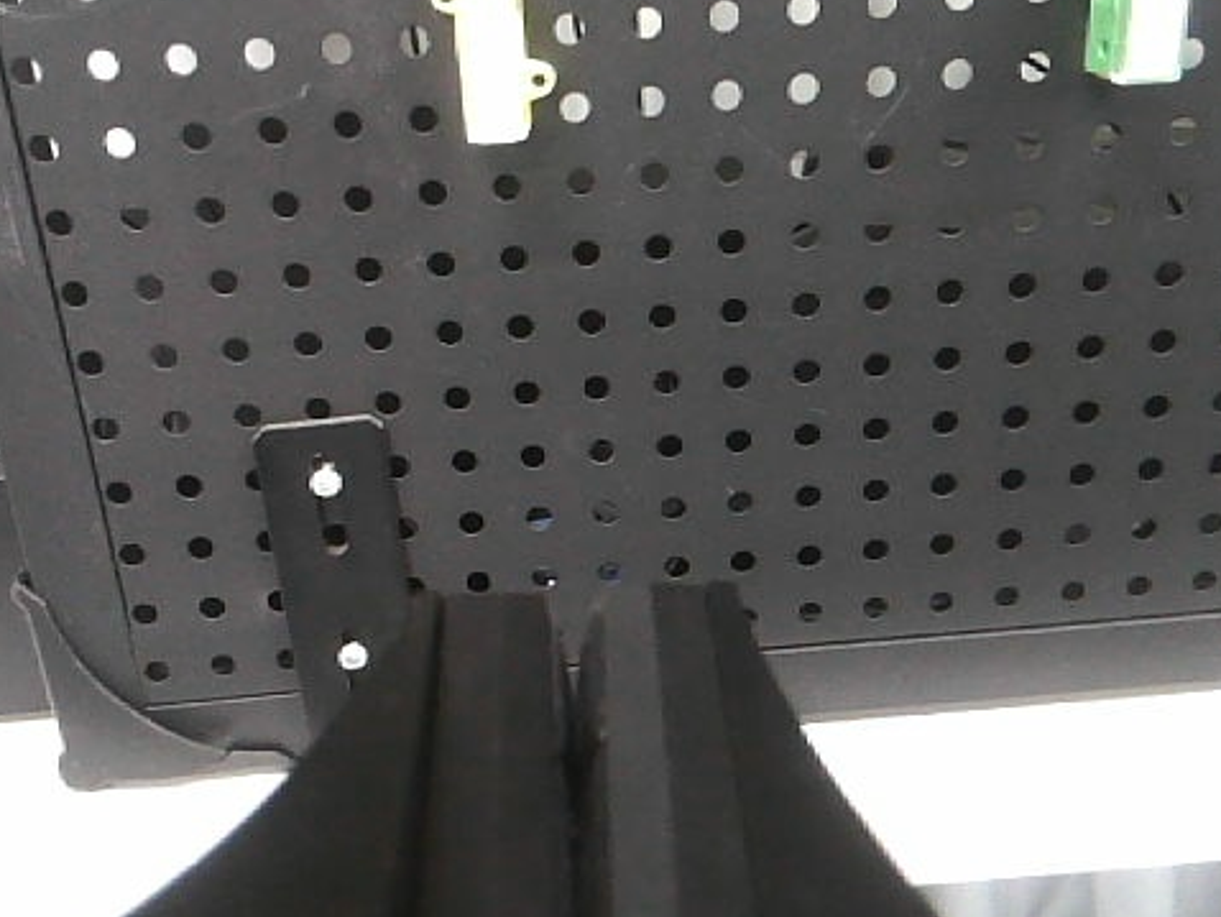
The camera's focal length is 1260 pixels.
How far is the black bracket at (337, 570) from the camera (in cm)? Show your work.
Real size ≈ 3.0 cm
Edge pixels: (282, 581), (407, 558)
Apparent size = √((407 − 282)² + (581 − 558)²) = 127 px
Distance from the camera = focal length × real size / apparent size = 1260 × 3.0 / 127 = 29.8 cm
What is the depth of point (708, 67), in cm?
26.2
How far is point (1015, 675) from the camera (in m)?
0.32
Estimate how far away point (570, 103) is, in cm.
26.8
